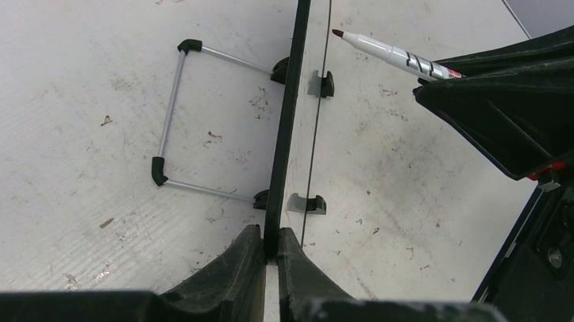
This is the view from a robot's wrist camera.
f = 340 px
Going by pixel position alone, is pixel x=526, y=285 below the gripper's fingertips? yes
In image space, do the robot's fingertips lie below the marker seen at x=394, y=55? yes
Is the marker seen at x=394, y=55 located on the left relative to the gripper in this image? no
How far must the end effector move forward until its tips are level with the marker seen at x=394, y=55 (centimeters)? 10.3 cm
